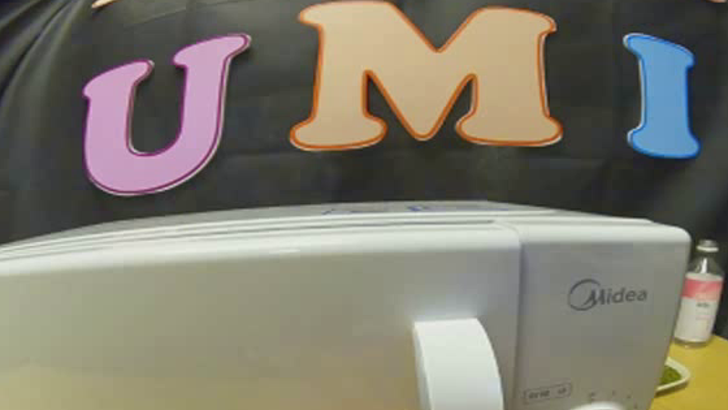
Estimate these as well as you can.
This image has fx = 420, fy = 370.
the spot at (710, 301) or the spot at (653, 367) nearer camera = the spot at (653, 367)
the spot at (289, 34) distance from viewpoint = 53.9cm
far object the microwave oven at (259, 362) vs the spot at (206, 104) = the spot at (206, 104)
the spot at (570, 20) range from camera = 53.8cm
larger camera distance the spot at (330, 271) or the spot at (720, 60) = the spot at (720, 60)
